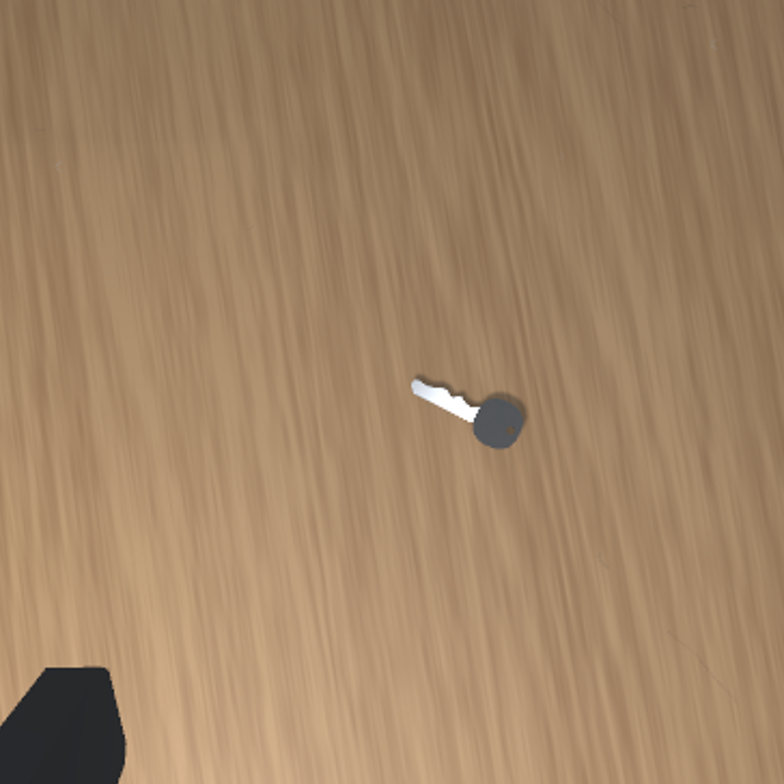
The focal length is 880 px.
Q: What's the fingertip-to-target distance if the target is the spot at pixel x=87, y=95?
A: 411 mm
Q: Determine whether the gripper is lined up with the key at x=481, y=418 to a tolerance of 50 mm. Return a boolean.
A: false
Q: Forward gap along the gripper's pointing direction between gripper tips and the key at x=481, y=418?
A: 280 mm
